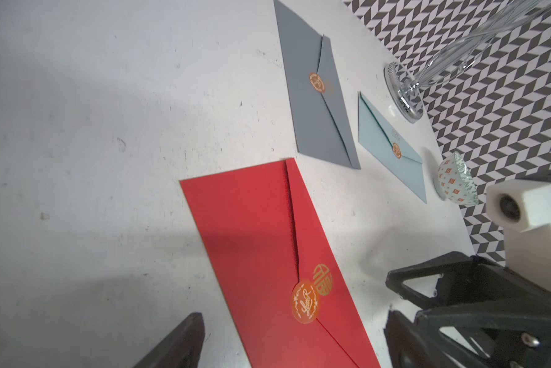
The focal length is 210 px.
- the light blue envelope located at <379, 138> sideways distance from gripper: right 16.7 centimetres
- the round orange seal located at <305, 296> separation from fingertips: 8.8 centimetres
- approach-axis distance from the gripper tips to the light blue envelope located at <379, 138>: 31.2 centimetres
- TCP vertical move in camera frame for the light blue envelope located at <379, 138>: up
